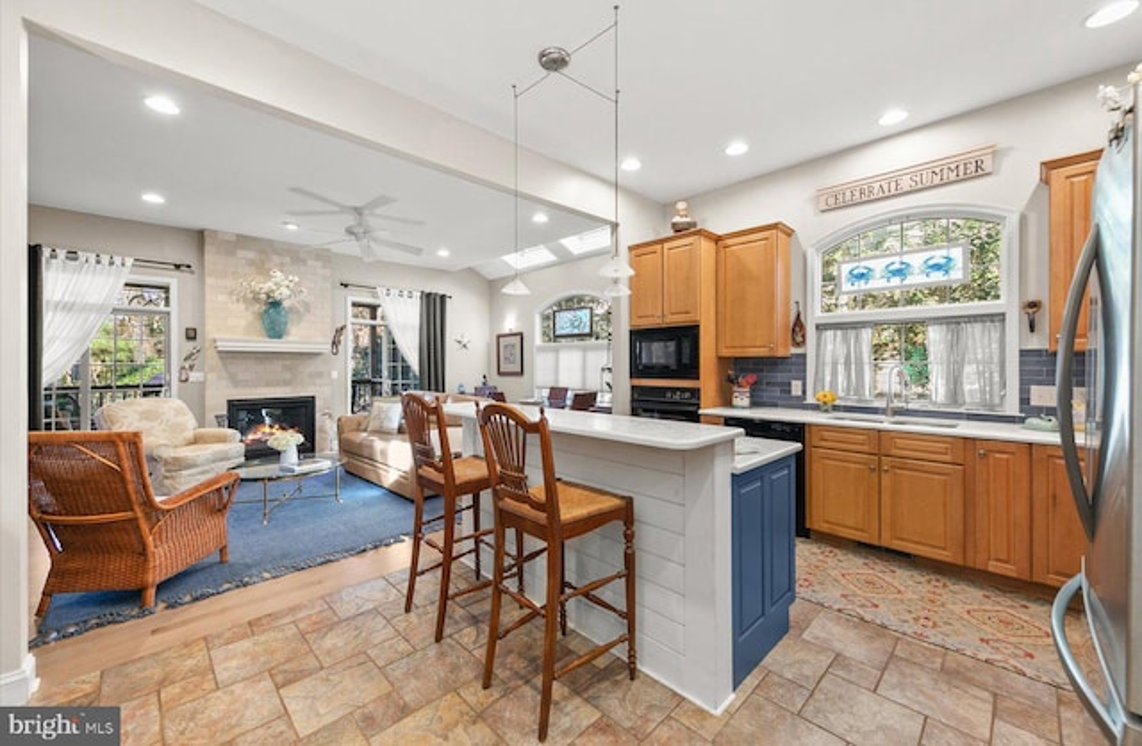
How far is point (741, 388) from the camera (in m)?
4.277
